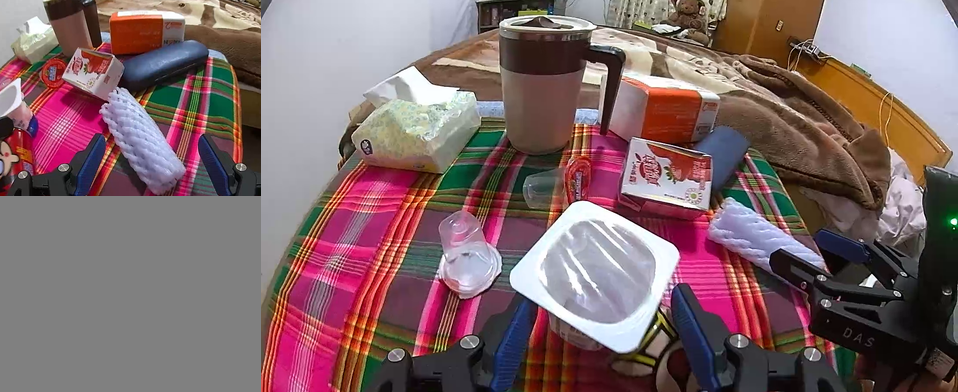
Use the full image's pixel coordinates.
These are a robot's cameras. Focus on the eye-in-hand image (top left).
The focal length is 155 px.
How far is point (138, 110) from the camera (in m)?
0.141
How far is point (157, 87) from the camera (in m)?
0.208
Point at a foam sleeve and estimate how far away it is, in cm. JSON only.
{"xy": [142, 140], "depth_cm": 12.1}
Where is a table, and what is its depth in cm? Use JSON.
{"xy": [204, 106], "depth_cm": 18.2}
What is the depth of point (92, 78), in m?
0.170
